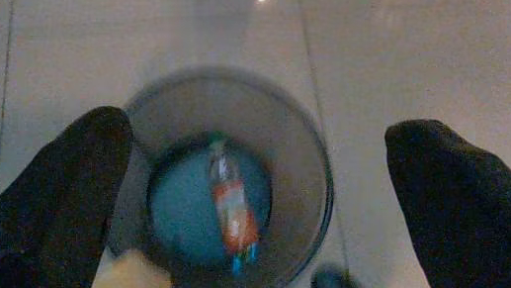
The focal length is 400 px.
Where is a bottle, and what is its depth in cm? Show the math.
Position in the image: (236, 218)
Opposite edges: (215, 208), (246, 200)
Size in pixels = sqrt((246 - 215)^2 + (208 - 200)^2) = 32 px
Physical size ≈ 4.7 cm
Depth = focal length * physical size / size in pixels = 400 * 4.7 / 32 = 58.8 cm
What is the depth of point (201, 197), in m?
0.625
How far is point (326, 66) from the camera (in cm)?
74.1
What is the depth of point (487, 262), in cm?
6.5
